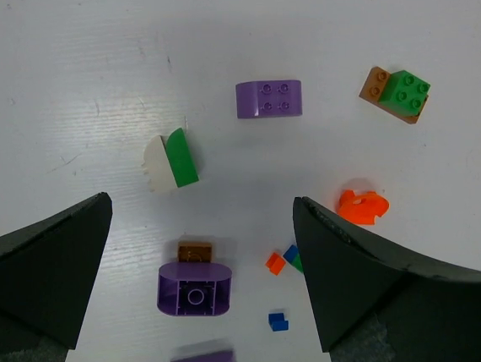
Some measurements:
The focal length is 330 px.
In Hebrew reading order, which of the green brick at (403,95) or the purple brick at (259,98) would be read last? the purple brick
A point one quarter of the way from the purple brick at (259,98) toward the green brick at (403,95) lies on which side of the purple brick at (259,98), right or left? right
